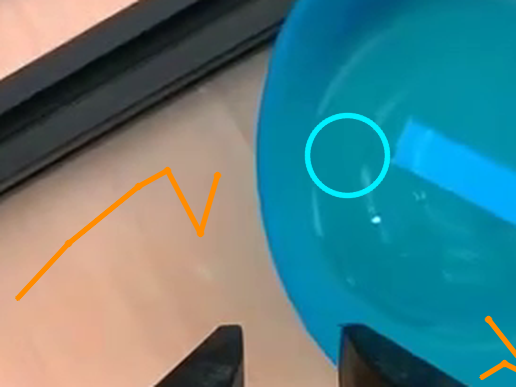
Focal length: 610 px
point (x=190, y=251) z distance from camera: 159mm
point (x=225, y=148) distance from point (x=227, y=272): 32mm
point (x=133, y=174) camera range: 158mm
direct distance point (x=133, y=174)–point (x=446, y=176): 80mm
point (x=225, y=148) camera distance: 160mm
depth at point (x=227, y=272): 160mm
